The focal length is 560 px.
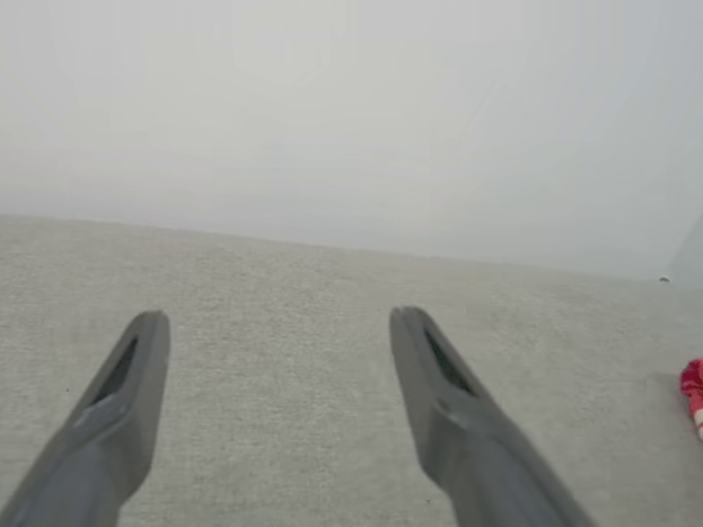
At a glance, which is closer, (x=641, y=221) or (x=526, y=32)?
(x=526, y=32)

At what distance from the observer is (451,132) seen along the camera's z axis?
58.7 centimetres

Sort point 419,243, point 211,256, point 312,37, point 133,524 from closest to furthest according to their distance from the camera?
1. point 133,524
2. point 211,256
3. point 312,37
4. point 419,243

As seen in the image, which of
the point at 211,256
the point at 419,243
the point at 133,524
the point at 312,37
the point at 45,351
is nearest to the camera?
the point at 133,524

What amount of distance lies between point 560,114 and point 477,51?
0.130 m

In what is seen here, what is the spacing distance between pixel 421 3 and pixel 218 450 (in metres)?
0.434

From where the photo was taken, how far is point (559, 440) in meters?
0.282

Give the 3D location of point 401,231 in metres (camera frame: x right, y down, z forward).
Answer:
(0.054, -0.036, 0.634)

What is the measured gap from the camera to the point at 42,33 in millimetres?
421

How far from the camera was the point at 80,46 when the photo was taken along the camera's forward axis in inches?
17.14

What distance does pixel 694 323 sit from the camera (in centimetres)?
45.8

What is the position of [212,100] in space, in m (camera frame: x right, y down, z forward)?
(-0.127, -0.150, 0.495)

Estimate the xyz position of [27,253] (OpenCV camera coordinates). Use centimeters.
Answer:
(-19.4, -0.6, 31.3)

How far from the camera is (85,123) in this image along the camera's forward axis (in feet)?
1.539

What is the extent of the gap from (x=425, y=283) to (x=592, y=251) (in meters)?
0.424

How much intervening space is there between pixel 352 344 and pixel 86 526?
245 millimetres

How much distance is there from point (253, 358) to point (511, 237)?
48.0 cm

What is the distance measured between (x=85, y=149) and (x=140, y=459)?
0.472 meters

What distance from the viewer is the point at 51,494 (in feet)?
0.207

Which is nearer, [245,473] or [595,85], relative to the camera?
[245,473]

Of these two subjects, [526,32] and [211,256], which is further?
[526,32]

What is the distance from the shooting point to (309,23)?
48.3cm

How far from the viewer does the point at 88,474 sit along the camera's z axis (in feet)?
0.222
